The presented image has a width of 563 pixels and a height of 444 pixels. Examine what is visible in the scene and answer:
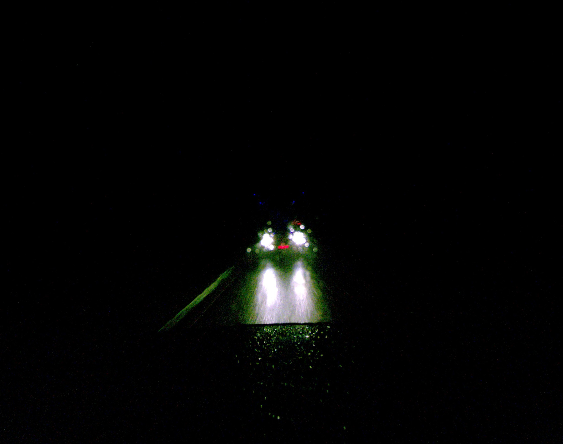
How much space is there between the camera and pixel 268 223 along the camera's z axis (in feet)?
259

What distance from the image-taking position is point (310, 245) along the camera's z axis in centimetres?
1408

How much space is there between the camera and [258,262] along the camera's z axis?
28.4 ft

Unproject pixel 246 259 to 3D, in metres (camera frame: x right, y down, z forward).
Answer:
(-1.68, 1.67, 9.33)

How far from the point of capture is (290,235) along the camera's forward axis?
1054 cm

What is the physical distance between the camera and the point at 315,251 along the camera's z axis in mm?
11250

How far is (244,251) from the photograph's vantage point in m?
11.8

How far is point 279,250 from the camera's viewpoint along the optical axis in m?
9.15

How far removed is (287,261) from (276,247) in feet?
3.13

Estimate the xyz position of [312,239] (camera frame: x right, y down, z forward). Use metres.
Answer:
(2.90, 1.45, 19.40)

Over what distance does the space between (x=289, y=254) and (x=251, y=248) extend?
432cm

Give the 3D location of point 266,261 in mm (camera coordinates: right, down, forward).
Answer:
(-711, 1689, 8932)

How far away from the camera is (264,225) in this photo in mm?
65698

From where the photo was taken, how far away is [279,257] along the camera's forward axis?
984 cm
